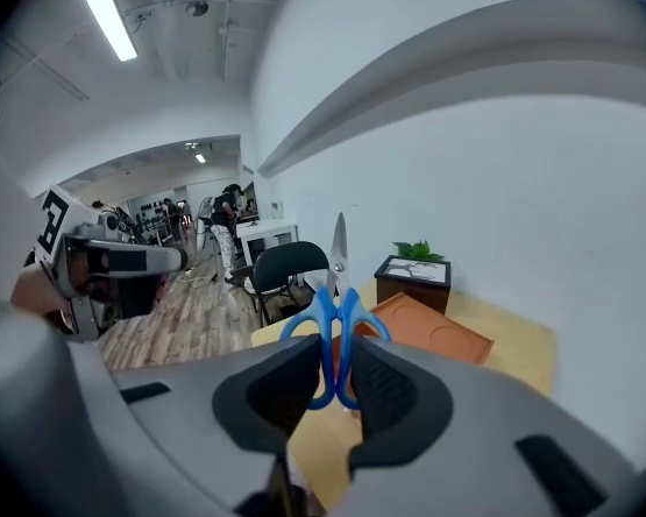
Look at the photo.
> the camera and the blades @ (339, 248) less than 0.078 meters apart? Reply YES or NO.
NO
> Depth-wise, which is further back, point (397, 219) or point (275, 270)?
point (275, 270)
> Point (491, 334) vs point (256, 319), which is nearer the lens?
point (491, 334)
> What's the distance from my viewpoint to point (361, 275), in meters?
1.054 meters
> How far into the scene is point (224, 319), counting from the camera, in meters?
1.722 meters
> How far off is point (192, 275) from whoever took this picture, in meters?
2.859 meters
